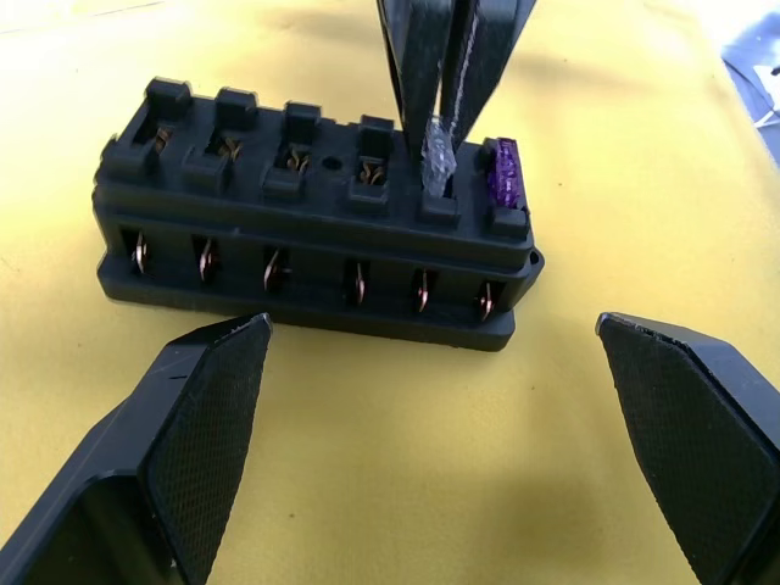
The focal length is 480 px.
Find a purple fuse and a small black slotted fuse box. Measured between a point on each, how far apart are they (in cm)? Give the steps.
Purple fuse: at (505, 179), depth ≈ 9.9 cm
Small black slotted fuse box: at (239, 207), depth ≈ 9.4 cm
Gap across the image ≈ 5.4 cm
Depth gap = 9.9 - 9.4 = 0.5 cm
Distance = √(gap across the image² + depth gap²) = √(5.4² + 0.5²) = 5.4 cm
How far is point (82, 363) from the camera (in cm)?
10.0
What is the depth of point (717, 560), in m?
0.065
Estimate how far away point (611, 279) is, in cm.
13.0
